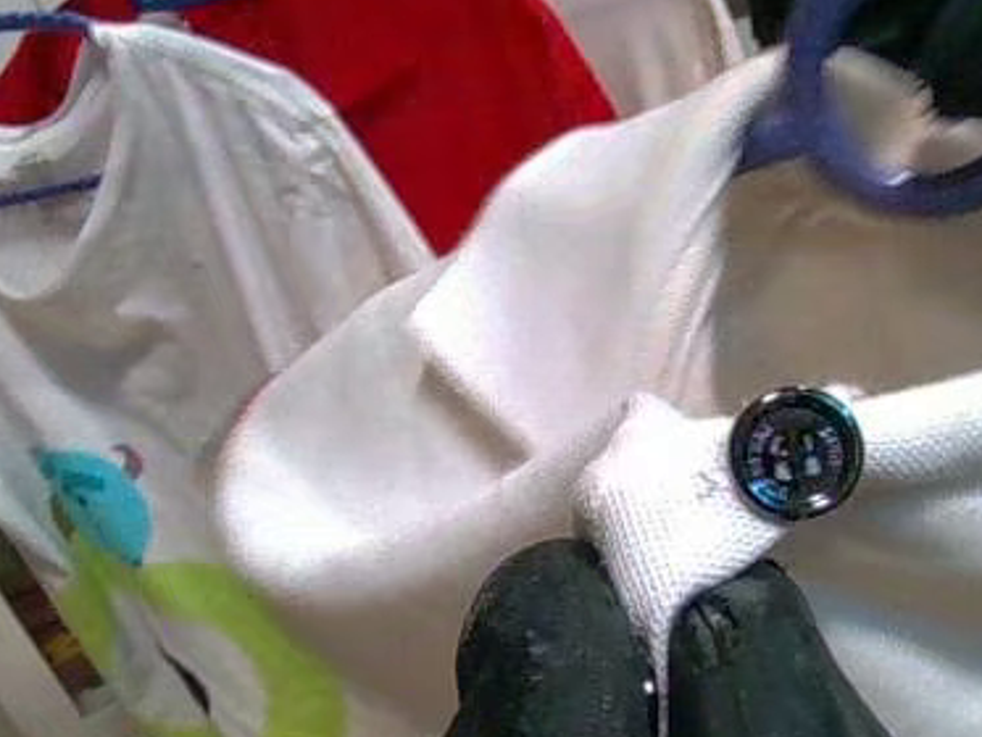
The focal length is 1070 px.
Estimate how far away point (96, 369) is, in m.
0.60
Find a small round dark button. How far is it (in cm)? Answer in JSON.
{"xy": [796, 451], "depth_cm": 8.0}
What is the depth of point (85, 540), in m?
0.65
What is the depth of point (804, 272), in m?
0.15
